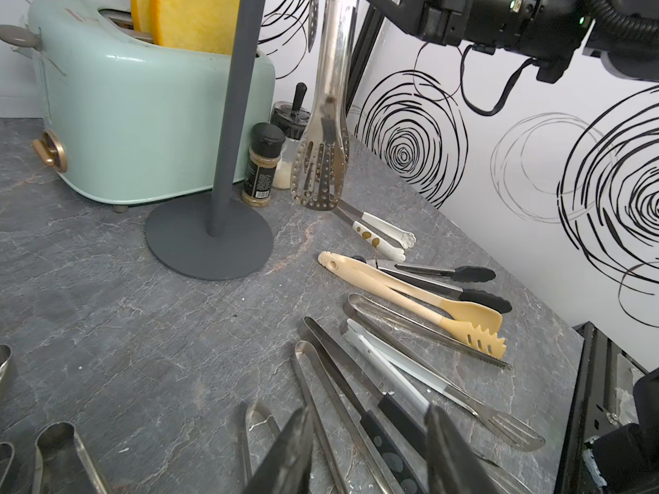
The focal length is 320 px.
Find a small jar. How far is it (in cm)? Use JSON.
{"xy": [266, 145], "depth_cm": 40.1}
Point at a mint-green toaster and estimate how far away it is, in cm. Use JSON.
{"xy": [133, 97], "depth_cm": 29.1}
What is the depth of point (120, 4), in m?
0.338
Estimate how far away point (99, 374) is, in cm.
24.9
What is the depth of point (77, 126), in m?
0.292
